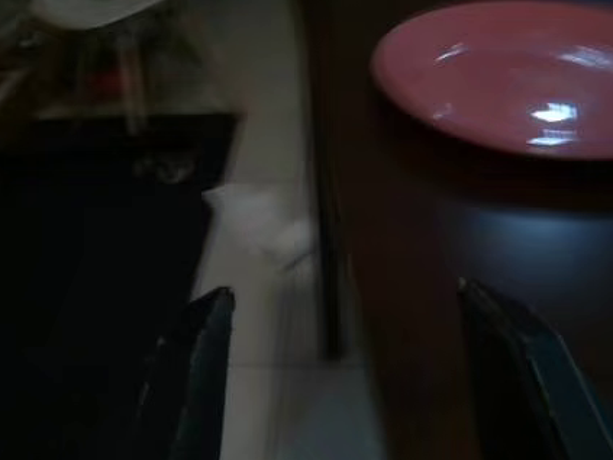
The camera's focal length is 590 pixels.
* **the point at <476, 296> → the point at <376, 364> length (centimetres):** 14
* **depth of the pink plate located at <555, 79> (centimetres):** 39
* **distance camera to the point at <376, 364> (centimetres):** 24
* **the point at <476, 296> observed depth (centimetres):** 10
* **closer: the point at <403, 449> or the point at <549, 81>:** point at <403, 449>
